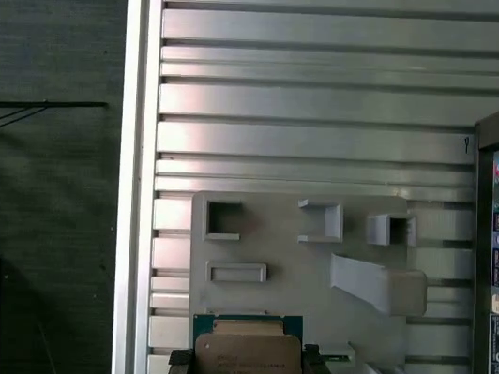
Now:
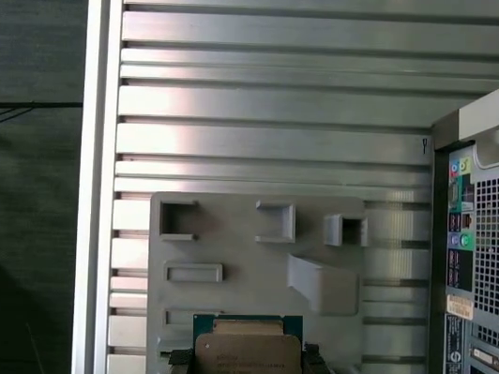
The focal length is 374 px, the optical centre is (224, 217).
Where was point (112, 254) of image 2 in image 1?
[152, 254]
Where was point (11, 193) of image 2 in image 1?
[23, 193]
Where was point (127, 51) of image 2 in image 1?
[167, 49]
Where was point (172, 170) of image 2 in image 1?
[213, 169]
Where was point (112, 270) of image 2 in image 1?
[152, 270]
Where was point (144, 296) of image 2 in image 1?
[186, 296]
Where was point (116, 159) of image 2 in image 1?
[156, 158]
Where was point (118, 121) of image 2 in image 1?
[158, 119]
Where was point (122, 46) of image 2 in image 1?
[162, 44]
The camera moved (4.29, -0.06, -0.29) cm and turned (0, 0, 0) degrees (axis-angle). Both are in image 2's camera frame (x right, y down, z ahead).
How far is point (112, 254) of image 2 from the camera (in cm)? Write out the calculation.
In image 1: (152, 254)
Lens distortion: small
Without the rotation = (152, 254) rotated by (0, 0, 0) degrees = (152, 254)
Shift in x = 152 - 112 = 40 px
Pixels from centre = 152 - 224 = -72 px
Depth = (focal length * move right - pixels from centre * move ahead) / shift = (374 * 4.29 - (-72) * (-0.29)) / 40 = (1604.46 - 20.88) / 40 = 1583.58 / 40 = 39.6 cm
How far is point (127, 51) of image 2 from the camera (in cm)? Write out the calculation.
In image 1: (167, 49)
Lens distortion: small
Without the rotation = (167, 49) rotated by (0, 0, 0) degrees = (167, 49)
Shift in x = 167 - 127 = 40 px
Pixels from centre = 167 - 224 = -57 px
Depth = (focal length * move right - pixels from centre * move ahead) / shift = (374 * 4.29 - (-57) * (-0.29)) / 40 = (1604.46 - 16.53) / 40 = 1587.93 / 40 = 39.7 cm
